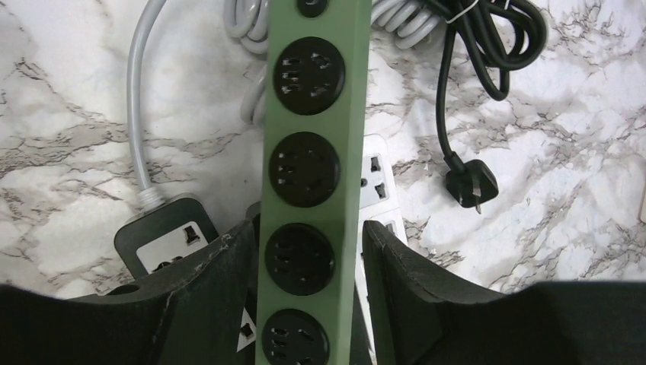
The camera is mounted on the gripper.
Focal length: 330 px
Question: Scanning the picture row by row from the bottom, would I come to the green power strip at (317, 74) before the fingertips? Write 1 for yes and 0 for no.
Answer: 0.

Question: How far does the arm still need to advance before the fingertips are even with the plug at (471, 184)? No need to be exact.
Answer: ~9 cm.

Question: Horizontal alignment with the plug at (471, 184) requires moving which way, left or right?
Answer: Right.

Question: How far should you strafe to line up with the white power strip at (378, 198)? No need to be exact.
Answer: Right 4 cm.

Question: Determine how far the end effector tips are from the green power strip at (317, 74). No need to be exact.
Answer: ~7 cm.

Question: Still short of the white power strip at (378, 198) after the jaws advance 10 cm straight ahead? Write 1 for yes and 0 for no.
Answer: 0

